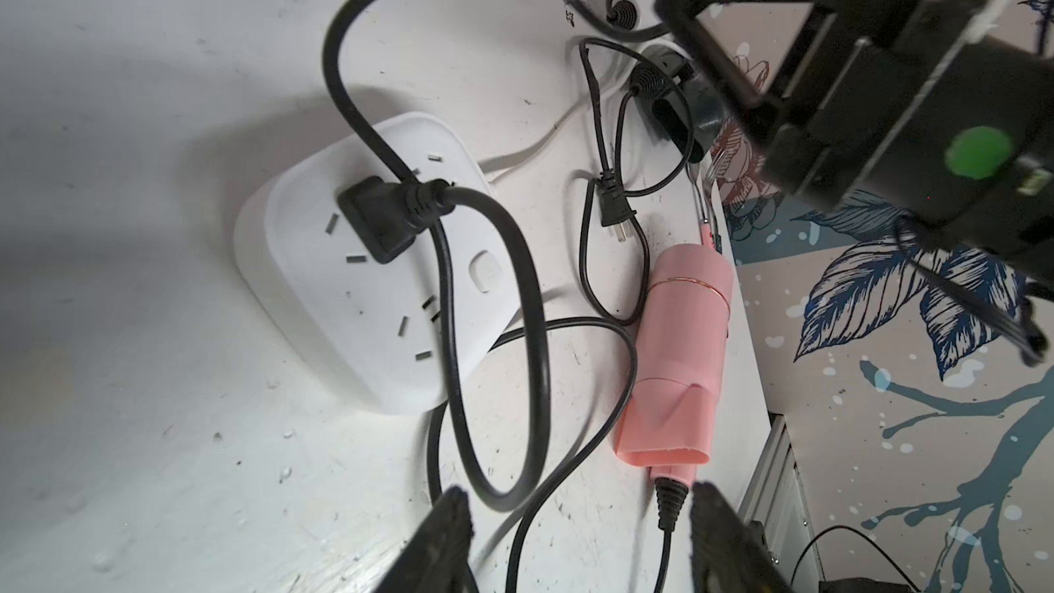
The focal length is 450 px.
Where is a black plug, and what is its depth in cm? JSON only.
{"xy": [393, 211], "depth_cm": 15.6}
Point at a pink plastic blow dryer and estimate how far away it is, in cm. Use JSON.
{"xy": [667, 423], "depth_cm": 28.6}
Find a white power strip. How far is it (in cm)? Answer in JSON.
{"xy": [353, 311], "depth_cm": 15.2}
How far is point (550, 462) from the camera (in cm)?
25.6
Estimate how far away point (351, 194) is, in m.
0.15
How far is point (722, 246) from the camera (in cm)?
56.7
